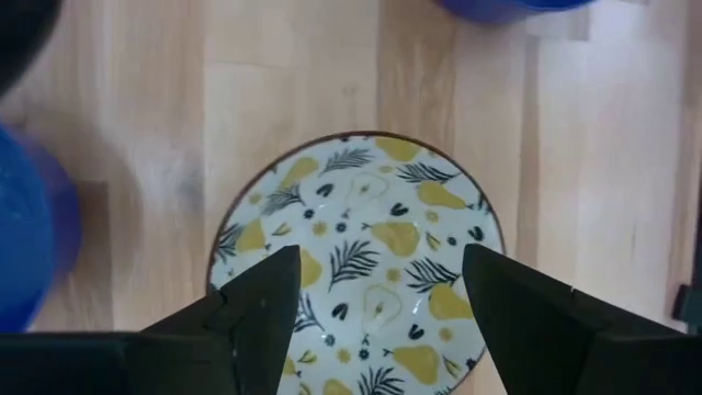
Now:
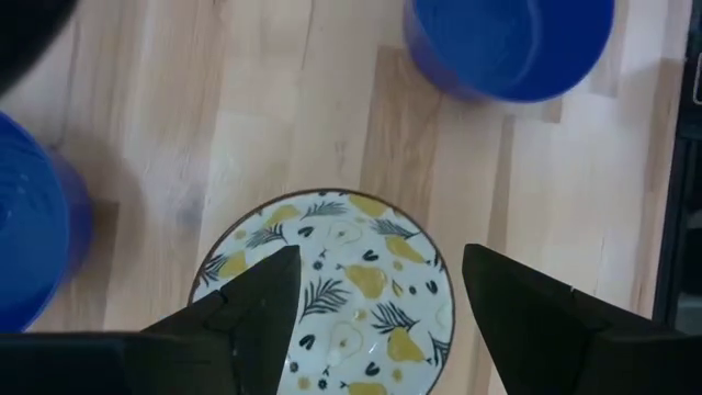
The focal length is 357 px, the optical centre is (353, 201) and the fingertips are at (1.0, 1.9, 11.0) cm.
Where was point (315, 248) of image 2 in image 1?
[337, 208]
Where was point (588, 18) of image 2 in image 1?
out of view
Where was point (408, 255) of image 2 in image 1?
[445, 201]
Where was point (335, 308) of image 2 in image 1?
[365, 272]
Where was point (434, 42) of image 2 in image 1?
out of view
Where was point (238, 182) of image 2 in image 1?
[241, 141]
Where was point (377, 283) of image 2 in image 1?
[410, 239]
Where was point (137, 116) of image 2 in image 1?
[110, 81]
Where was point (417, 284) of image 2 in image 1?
[458, 233]
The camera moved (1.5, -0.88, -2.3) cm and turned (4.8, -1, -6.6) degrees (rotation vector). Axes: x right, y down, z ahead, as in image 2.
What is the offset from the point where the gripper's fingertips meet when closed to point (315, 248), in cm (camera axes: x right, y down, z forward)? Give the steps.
In image 1: (337, 208)
Lens distortion: small
Corrected for the turn = (337, 208) rotated by (-4.8, 1, 6.6) degrees = (341, 236)
Disparity in x = 341 − 315 = 26 px
Pixels from centre = 341 − 353 = -12 px
Depth = (focal length × move right − pixels from centre × move ahead) ÷ disparity = (357 × 1.5 − (-12) × (-2.3)) ÷ 26 = (535.5 − 27.6) ÷ 26 = 507.9 ÷ 26 = 19.5 cm
Right of the camera = (x − centre x) × depth ÷ focal length = (315 − 353) × 19.5 ÷ 357 = -2.1 cm
Down from the camera = (y − centre y) × depth ÷ focal length = (248 − 201) × 19.5 ÷ 357 = 2.6 cm
From the fingertips = (right, down, depth) − fingertips = (-2.1, 2.6, 19.5) − (1.0, 1.9, 11.0) = (-3.1, 0.7, 8.5) cm
Between the fingers? no
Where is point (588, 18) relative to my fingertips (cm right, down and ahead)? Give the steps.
In image 1: out of view, so can't triangulate
Depth by eye ≈ 20.9 cm
Right of the camera ≈ 14.0 cm
Down from the camera ≈ -10.9 cm
From the fingertips = (right, down, depth) − fingertips = (14.0, -10.9, 20.9) − (1.0, 1.9, 11.0) = (13.0, -12.8, 9.9) cm
Between the fingers? no
